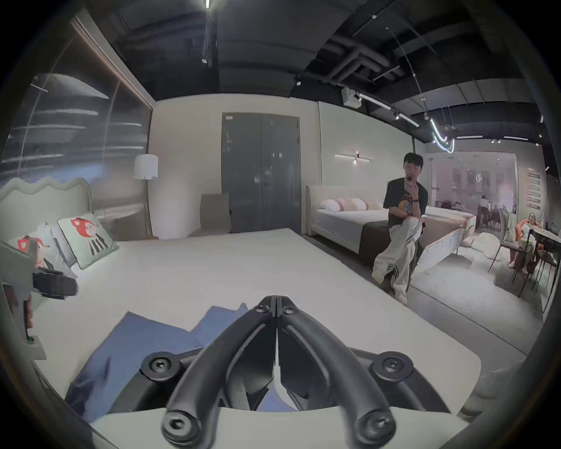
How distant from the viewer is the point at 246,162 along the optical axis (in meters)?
2.684

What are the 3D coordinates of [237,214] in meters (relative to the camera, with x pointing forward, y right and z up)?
(2.804, -0.746, 0.190)

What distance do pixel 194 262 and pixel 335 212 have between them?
2.288 metres

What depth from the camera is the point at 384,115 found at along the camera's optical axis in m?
3.106

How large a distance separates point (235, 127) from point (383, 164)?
351.2 cm

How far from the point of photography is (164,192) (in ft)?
7.697

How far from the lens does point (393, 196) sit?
134.3 cm

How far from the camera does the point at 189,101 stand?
2.155 meters

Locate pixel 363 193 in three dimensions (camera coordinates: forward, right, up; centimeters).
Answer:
(319.3, 175.0, 67.0)

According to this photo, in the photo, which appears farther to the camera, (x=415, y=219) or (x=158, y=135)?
(x=158, y=135)

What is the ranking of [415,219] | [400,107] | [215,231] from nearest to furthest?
[415,219] < [215,231] < [400,107]

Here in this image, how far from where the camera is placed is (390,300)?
0.424 meters

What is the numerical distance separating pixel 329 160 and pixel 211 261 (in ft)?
9.964

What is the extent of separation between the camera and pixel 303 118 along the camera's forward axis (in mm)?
2794

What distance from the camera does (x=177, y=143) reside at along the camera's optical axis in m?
2.265

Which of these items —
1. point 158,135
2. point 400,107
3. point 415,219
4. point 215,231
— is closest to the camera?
point 415,219

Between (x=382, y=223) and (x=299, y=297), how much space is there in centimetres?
155.5

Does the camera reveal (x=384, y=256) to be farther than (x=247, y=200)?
No

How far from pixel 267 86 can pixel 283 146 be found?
119.3 centimetres

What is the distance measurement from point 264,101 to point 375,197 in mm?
3038

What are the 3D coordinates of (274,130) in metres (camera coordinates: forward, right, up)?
(2.694, -0.115, 1.723)

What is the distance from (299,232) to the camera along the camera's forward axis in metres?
3.203

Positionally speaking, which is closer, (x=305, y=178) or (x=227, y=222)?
(x=227, y=222)
